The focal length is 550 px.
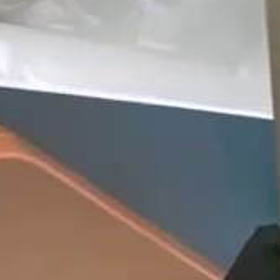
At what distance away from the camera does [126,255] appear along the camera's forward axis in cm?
27.6

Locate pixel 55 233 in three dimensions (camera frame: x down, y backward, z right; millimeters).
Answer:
(43, -258, -36)

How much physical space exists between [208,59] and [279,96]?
18.4 centimetres

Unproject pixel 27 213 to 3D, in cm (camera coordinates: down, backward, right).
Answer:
(3.2, -25.0, -4.7)

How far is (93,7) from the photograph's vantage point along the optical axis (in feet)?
0.750

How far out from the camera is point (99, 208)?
261 mm

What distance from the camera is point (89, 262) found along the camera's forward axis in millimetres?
270

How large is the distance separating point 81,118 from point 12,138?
0.029 metres

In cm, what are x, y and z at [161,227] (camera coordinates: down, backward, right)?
(4.5, -28.2, 1.2)

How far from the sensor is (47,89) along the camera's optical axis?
234mm

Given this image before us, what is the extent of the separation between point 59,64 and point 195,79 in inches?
2.40

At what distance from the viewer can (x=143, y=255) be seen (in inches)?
11.01

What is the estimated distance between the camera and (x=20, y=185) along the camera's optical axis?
244mm

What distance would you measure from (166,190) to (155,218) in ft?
0.052

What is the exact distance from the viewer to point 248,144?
28.5 centimetres

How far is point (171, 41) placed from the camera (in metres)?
0.246

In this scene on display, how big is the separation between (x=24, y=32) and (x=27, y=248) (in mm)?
95
